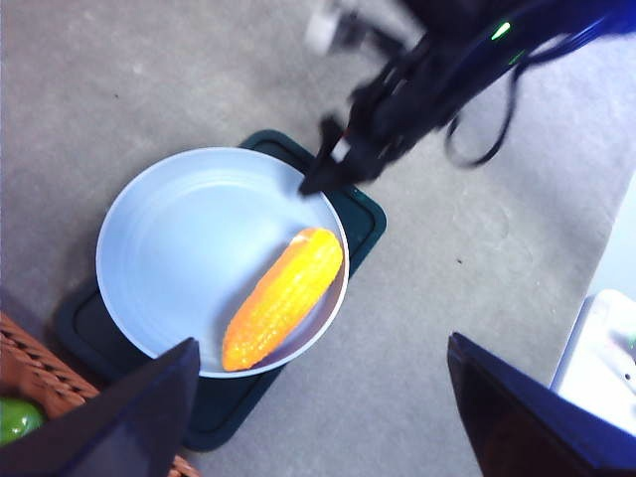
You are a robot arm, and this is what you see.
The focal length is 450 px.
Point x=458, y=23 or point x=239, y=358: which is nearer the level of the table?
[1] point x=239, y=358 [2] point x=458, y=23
[1] point x=239, y=358
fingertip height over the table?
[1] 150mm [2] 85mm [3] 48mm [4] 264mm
[4] 264mm
